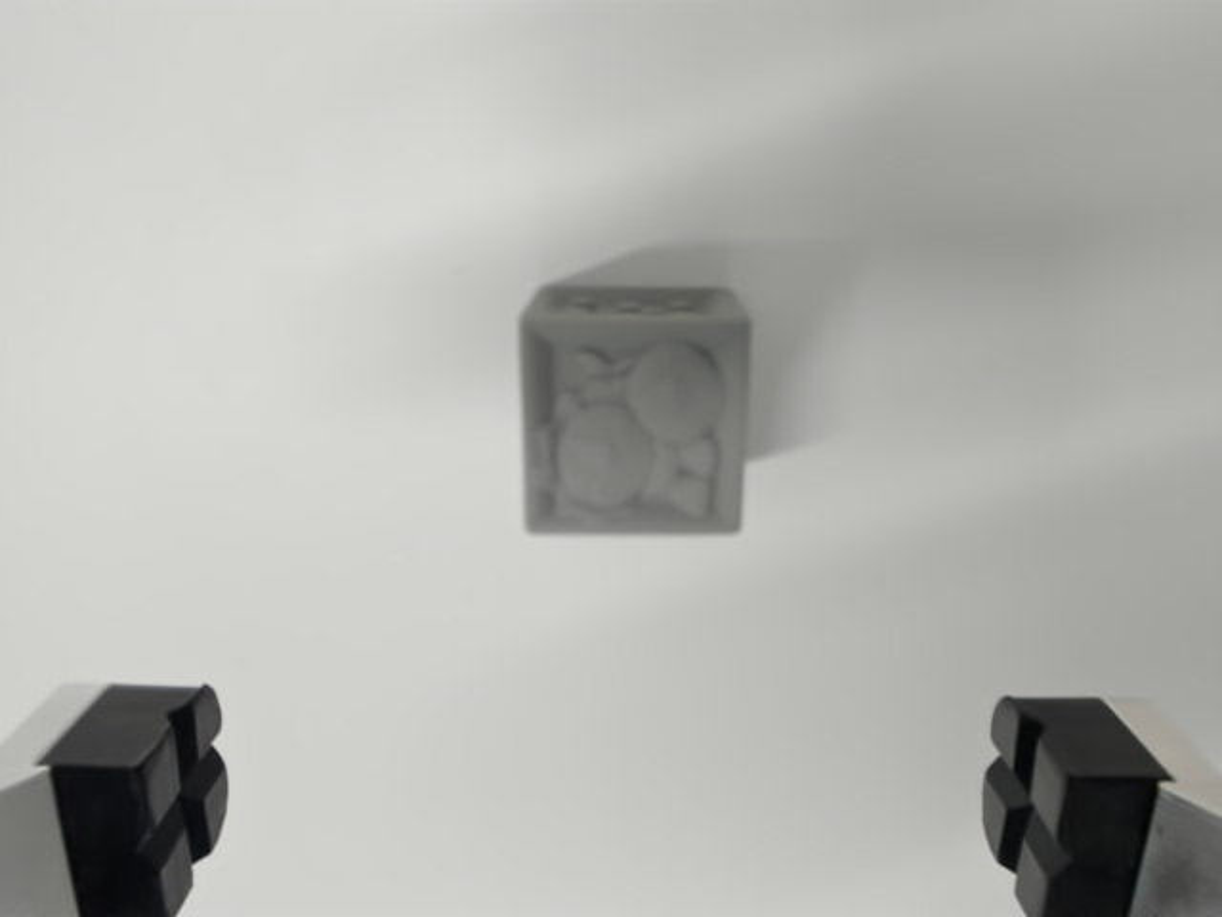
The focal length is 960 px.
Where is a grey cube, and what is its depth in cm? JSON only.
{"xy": [634, 373], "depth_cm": 22.8}
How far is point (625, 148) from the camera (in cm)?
26.2
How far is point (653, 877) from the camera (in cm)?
33.4
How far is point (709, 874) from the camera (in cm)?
33.3
